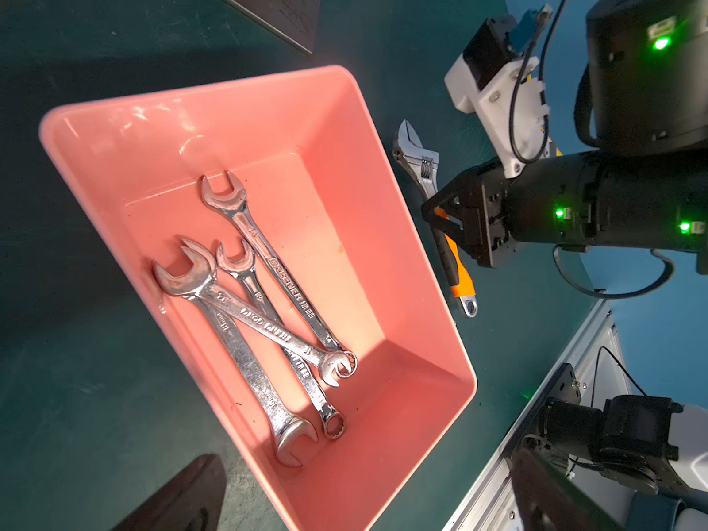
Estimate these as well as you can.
Prompt: How far off is the surface at column 472, row 227 from whoever took this picture, in m?
Response: About 0.239 metres from the camera.

Prompt: Estimate the camera's range to the surface at column 28, row 335. (in m)
Response: I'd estimate 0.168 metres.

Prompt: Say the depth of the surface at column 295, row 187. (in m)
Response: Roughly 0.250 metres from the viewpoint.

